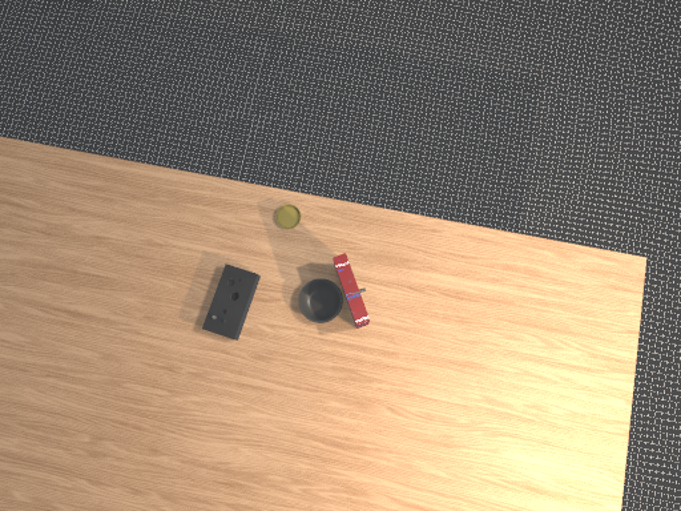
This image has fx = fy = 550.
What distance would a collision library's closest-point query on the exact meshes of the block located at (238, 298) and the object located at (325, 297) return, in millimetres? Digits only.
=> 94
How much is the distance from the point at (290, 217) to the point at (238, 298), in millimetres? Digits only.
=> 206
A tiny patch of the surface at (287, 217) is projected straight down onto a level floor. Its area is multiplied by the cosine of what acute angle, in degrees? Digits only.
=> 1
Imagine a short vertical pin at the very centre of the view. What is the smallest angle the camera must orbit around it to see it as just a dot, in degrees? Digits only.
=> 11
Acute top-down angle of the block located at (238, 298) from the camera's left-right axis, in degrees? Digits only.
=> 72
